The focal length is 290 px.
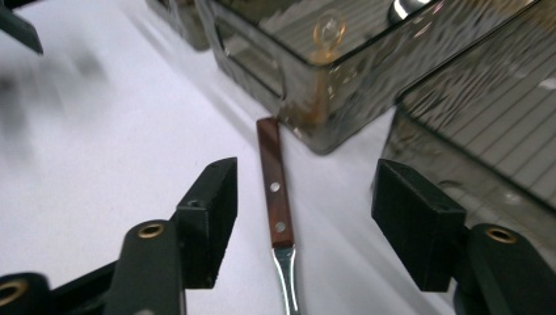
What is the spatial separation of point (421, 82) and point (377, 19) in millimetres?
197

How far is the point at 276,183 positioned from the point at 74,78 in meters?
0.261

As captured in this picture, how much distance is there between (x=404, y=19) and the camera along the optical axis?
0.152m

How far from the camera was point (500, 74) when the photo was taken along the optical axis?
0.196m

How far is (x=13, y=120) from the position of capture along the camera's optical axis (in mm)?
268

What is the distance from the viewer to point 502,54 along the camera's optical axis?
0.554 feet

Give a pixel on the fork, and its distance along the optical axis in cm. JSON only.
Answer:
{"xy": [274, 190], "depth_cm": 17.7}

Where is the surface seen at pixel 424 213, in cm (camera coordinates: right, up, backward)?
(3.7, -1.4, -7.2)

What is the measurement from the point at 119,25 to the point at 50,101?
132mm

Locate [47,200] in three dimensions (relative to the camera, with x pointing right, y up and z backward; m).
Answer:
(-0.169, -0.031, -0.208)

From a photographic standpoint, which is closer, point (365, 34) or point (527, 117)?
point (527, 117)

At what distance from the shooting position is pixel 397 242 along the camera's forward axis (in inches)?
3.35

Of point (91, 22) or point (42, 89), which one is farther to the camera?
point (91, 22)

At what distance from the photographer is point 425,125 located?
4.34 inches

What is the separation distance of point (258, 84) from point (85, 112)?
0.561 feet

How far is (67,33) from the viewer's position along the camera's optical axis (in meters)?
0.353

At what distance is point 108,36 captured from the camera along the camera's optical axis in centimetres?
33.6
